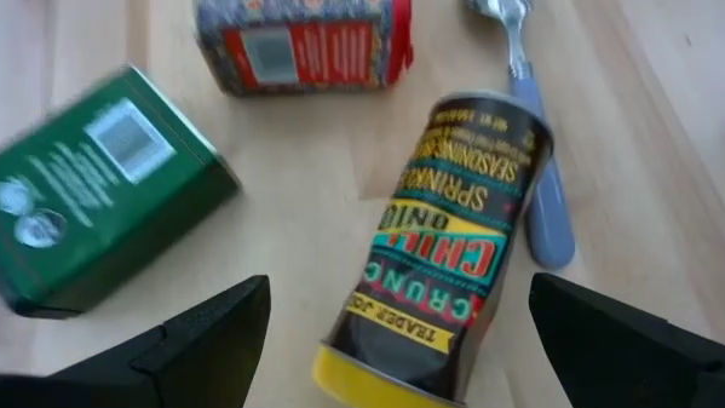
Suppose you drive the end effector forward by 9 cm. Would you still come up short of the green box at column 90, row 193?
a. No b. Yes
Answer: a.
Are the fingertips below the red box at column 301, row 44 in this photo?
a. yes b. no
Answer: a.
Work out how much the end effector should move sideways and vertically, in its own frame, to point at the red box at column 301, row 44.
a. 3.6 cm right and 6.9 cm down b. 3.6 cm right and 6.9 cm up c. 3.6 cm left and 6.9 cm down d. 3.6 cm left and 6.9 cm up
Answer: d.
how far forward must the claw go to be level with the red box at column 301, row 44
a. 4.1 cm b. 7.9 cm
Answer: b.
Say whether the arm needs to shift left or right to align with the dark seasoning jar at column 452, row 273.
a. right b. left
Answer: a.
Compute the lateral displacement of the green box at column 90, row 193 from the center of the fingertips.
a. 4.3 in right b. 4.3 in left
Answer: b.
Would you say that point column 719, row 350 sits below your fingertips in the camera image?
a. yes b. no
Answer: a.
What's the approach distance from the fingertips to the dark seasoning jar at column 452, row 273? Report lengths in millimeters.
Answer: 7 mm
